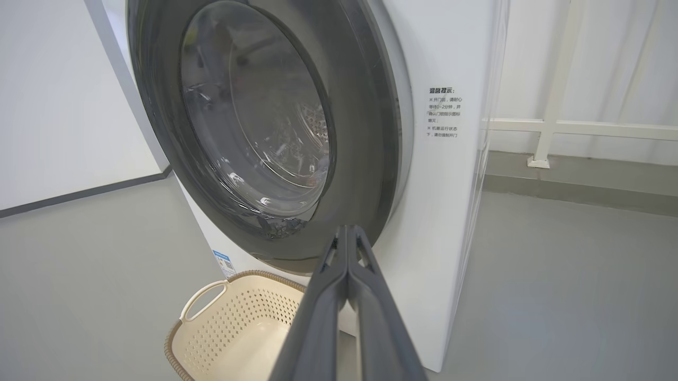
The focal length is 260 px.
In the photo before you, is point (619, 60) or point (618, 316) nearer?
point (618, 316)

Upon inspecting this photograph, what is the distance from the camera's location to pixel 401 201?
305 millimetres

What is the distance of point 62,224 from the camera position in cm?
117.2

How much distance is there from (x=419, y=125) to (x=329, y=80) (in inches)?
3.75

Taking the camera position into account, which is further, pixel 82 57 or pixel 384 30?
pixel 82 57

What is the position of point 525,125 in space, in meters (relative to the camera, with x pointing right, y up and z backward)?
(0.620, 0.207, -0.854)

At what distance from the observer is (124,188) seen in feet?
4.852

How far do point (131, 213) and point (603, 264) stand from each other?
5.583ft

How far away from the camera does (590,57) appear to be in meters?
0.750

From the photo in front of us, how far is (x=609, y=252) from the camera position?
0.649 metres

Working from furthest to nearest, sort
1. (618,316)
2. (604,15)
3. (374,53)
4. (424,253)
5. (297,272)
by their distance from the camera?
(604,15) > (618,316) > (297,272) > (424,253) > (374,53)

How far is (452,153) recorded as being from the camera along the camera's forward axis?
0.249 metres

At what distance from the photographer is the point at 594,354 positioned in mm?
443

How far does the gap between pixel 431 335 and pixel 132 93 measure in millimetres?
1754

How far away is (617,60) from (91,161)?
7.674 ft

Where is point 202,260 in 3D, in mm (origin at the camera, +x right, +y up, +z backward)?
(-426, -227, -811)

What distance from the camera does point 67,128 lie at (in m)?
1.345

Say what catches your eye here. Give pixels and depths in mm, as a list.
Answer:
- washing machine (445, 211): 283 mm
